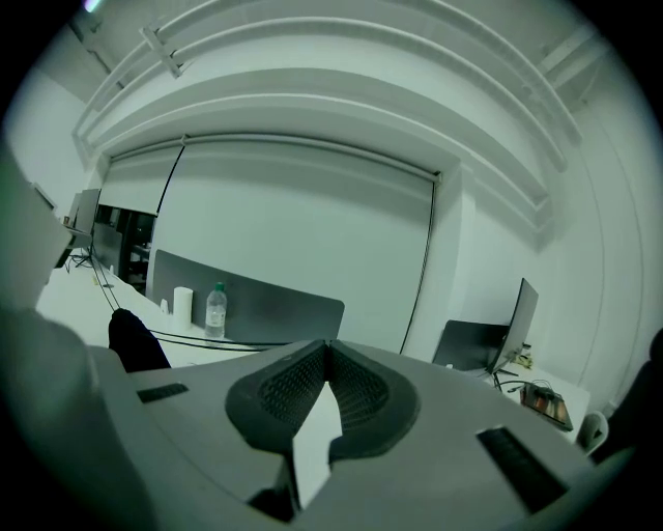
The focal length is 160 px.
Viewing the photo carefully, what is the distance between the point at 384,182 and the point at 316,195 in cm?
38.3

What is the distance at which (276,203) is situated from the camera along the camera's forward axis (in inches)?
29.67

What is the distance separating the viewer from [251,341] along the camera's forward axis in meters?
0.478

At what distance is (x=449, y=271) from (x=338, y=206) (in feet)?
2.006

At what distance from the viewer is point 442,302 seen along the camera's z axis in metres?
0.608

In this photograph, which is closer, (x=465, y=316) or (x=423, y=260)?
(x=465, y=316)

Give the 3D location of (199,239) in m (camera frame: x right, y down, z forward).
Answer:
(-0.751, -0.144, 0.732)

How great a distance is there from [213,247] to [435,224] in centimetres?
122.5

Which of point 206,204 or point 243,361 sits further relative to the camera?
point 206,204

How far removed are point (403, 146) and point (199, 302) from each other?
1.168 meters

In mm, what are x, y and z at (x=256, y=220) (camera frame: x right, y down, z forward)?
(-387, -226, 748)

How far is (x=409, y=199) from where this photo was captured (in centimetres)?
78.5

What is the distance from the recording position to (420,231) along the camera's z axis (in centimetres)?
78.5

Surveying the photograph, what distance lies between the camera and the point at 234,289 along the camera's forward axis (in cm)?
47.3

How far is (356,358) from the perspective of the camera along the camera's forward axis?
0.263 ft

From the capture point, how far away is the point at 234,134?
28.72 inches

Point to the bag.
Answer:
[135, 341]

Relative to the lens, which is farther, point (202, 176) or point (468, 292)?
point (202, 176)
